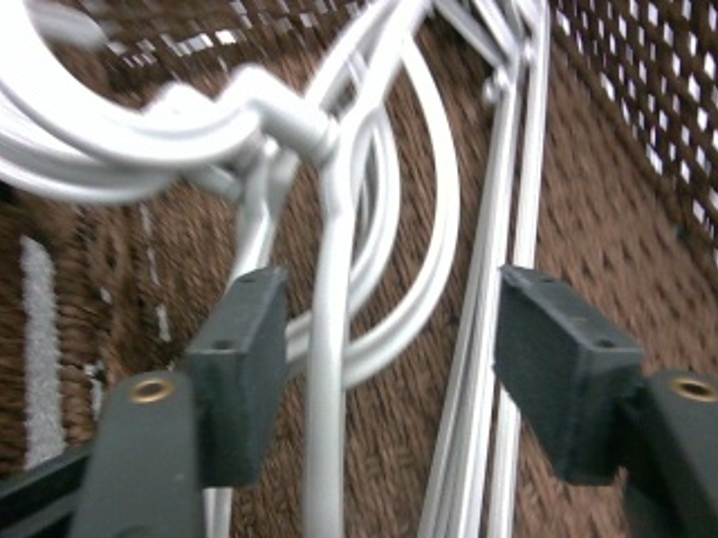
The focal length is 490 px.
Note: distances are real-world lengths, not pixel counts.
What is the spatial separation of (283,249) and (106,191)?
11.1 centimetres

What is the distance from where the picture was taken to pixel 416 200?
233 millimetres

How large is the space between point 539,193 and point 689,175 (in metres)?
0.07

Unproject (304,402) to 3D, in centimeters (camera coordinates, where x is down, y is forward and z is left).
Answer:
(5.4, 19.7, 2.2)

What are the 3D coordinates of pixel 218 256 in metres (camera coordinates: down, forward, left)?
(-0.006, 0.216, 0.063)

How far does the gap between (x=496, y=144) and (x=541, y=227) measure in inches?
1.85

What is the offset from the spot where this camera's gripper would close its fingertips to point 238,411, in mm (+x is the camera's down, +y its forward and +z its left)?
(14, -42, 27)

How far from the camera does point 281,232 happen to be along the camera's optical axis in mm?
225

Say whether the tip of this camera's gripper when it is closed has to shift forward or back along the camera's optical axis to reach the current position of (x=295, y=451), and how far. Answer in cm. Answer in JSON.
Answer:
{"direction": "forward", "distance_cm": 7.7}

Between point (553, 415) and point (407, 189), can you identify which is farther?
point (407, 189)

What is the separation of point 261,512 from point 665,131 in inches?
9.65

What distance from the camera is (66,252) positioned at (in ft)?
0.50

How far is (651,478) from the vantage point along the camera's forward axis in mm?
61

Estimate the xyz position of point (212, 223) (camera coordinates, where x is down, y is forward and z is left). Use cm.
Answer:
(-2.1, 22.3, 6.8)

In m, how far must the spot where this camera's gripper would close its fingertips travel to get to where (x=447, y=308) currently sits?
0.11

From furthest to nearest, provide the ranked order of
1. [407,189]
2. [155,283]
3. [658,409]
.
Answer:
[407,189] > [155,283] > [658,409]

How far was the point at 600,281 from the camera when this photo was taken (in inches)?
8.81

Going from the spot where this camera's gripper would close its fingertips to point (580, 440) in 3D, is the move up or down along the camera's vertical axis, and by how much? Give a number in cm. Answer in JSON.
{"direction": "down", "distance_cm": 1.9}

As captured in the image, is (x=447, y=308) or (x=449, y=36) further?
(x=449, y=36)

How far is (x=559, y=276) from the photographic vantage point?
0.22 m

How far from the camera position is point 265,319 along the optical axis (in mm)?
83

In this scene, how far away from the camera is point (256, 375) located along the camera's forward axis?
0.08 m

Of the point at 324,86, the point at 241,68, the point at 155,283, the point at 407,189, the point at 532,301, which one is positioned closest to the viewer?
the point at 532,301

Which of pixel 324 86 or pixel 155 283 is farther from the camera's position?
pixel 155 283

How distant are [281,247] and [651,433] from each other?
0.588ft

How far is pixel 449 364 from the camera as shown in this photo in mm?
209
